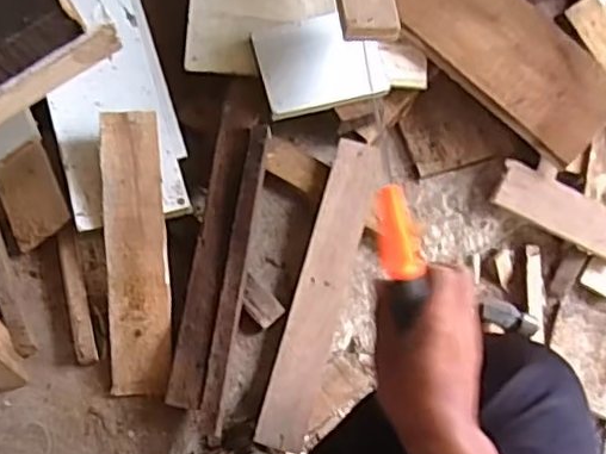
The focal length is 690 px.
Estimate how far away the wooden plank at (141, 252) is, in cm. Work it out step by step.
Edges: (130, 111), (144, 396)
Physical span ≈ 29.5 cm
Span in the image = √((144 − 130)² + (396 − 111)²) = 285 px
Depth = focal length × physical span ÷ span in the image = 690 × 29.5 ÷ 285 = 71.4 cm
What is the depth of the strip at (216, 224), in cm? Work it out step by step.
Edges: (249, 79), (176, 408)
Physical span ≈ 35.9 cm
Span in the image = √((249 − 176)² + (408 − 79)²) = 337 px
Depth = focal length × physical span ÷ span in the image = 690 × 35.9 ÷ 337 = 73.5 cm
